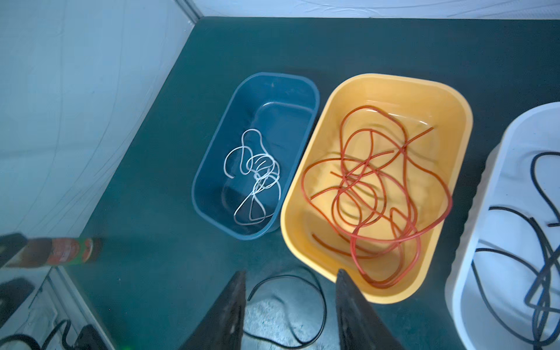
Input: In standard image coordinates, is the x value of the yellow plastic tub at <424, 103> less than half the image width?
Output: no
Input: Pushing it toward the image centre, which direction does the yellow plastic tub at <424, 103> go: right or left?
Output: left
